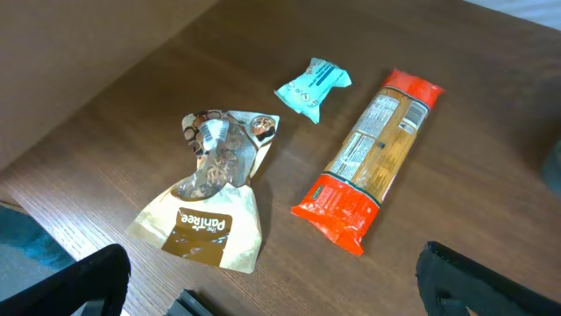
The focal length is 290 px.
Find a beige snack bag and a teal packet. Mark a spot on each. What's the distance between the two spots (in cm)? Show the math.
Beige snack bag: pixel (197, 222), depth ≈ 34.6 cm
Teal packet: pixel (302, 93), depth ≈ 42.5 cm
Difference across the image ≈ 22.0 cm
Depth difference = 42.5 - 34.6 = 7.9 cm
Total distance = √(difference across the image² + depth difference²) = √(22.0² + 7.9²) = 23.4 cm
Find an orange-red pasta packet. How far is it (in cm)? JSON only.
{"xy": [344, 198], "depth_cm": 35.2}
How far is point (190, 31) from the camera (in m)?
0.57
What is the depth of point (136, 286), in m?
0.34
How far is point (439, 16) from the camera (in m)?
0.57
